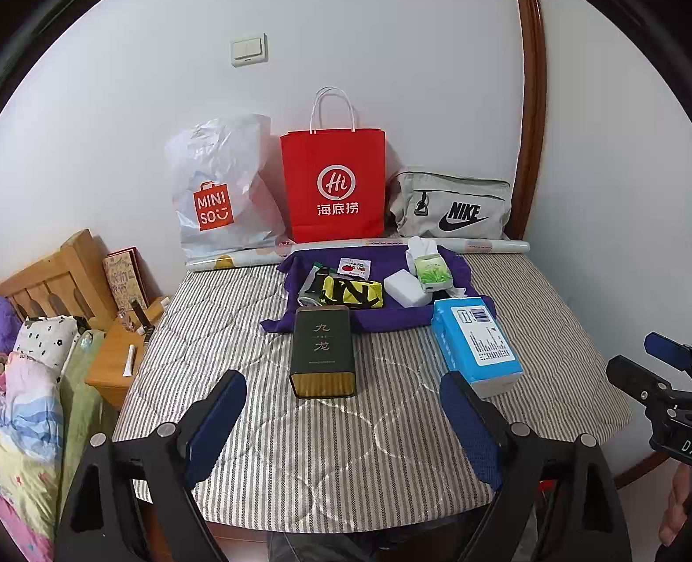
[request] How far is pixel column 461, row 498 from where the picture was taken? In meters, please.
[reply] 0.215 meters
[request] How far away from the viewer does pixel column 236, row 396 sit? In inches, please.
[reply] 3.7 inches
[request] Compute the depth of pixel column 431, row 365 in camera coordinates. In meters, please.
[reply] 0.378 meters
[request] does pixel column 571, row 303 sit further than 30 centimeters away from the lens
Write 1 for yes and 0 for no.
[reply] 1
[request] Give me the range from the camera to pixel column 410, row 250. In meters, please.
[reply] 0.529 meters
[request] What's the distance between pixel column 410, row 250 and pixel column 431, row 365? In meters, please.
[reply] 0.240 meters
